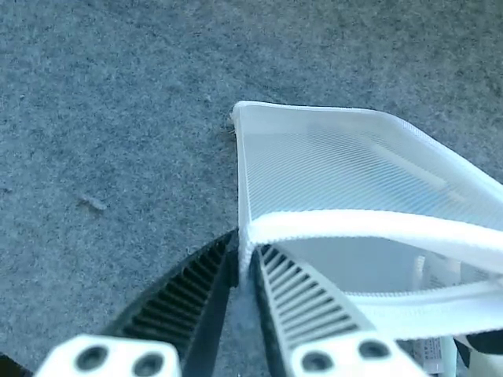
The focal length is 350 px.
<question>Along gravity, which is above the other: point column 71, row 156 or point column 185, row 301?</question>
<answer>Point column 185, row 301.</answer>
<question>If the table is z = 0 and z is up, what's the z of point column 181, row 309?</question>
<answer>About 20.1cm.</answer>
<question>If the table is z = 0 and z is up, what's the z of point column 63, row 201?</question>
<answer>About 0.0cm.</answer>
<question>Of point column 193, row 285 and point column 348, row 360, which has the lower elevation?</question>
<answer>Point column 193, row 285.</answer>
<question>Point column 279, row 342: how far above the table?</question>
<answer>About 21.5cm.</answer>
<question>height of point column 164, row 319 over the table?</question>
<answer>About 20.6cm.</answer>
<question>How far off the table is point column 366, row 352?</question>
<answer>About 21.9cm.</answer>
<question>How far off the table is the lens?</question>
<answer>About 29.8cm.</answer>
